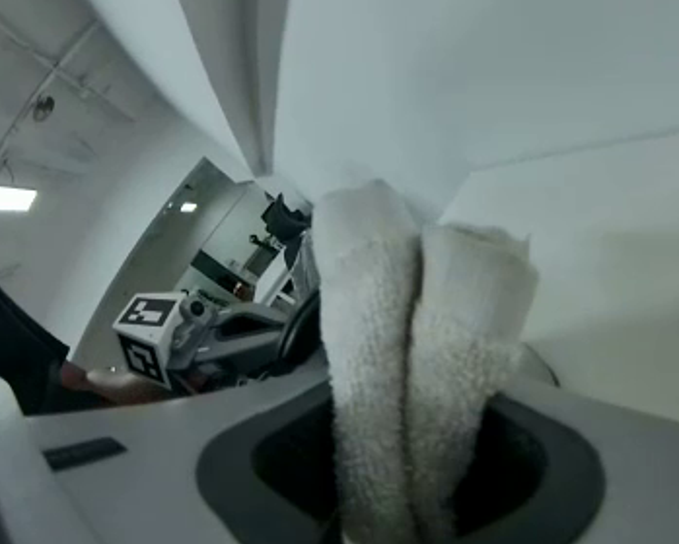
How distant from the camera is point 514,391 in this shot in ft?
0.247

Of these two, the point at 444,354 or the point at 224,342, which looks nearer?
the point at 444,354

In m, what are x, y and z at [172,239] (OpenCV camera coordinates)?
(-2.952, -0.475, 5.035)

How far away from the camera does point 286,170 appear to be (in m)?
2.307

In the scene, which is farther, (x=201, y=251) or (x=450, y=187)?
(x=201, y=251)

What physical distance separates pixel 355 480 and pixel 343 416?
0.070 ft

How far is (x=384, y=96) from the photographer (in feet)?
1.791

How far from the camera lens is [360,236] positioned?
9.0cm

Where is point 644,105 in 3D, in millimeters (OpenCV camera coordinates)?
(342, -178, 186)

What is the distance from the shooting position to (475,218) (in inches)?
18.89

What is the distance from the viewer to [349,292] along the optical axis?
88mm

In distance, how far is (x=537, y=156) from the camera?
0.399m

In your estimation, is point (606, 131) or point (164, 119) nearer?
point (606, 131)

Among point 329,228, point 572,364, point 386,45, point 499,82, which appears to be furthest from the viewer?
point 386,45

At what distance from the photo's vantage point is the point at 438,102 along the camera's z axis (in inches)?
17.66

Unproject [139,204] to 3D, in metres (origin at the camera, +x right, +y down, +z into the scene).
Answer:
(-2.438, -0.705, 3.292)

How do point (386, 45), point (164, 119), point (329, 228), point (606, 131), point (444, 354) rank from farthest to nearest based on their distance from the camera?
point (164, 119) > point (386, 45) > point (606, 131) > point (329, 228) > point (444, 354)

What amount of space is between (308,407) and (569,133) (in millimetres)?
466

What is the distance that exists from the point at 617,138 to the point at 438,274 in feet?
1.371

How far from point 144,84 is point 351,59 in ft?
11.352

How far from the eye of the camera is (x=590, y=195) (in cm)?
27.8

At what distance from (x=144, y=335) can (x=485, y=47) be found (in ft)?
1.706

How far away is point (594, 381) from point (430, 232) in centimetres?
25.3
